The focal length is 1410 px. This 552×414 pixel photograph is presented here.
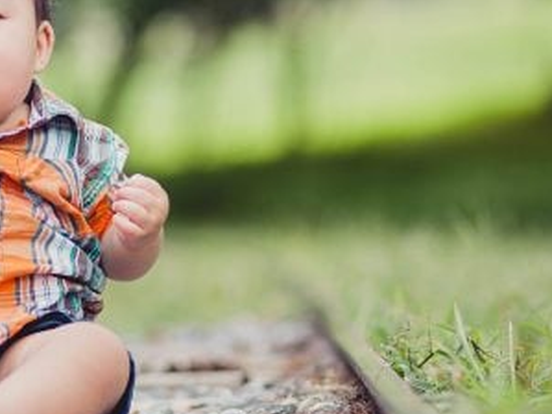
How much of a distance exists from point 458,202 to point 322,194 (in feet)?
10.0

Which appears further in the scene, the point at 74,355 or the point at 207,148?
the point at 207,148

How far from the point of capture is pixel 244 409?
3621 mm

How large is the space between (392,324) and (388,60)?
32698 mm

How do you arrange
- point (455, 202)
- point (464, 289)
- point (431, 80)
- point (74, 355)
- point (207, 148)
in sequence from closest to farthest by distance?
point (74, 355) → point (464, 289) → point (455, 202) → point (207, 148) → point (431, 80)

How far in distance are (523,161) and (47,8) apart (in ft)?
53.2

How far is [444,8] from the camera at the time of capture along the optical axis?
44908 mm

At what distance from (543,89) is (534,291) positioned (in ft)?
73.6

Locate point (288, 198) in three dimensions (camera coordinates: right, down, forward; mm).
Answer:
(161, -109, 18044)

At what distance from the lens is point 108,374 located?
2.96 m

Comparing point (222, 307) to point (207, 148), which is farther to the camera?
point (207, 148)

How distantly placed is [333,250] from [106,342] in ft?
19.3

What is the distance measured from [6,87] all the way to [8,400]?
0.67 metres

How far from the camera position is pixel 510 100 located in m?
27.0

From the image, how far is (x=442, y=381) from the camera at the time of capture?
10.3ft

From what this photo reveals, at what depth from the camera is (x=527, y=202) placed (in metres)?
15.3

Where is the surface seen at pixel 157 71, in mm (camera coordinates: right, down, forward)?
(-2094, -2406, 24809)

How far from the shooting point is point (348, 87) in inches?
1292

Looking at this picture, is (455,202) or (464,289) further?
(455,202)

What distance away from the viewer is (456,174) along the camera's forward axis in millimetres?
18259

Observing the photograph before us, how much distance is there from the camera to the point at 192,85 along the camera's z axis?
23.1 m

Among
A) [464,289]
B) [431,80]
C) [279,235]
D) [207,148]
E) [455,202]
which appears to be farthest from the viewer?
[431,80]

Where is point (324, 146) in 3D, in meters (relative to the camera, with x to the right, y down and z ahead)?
(0.79, -1.00, 23.39)
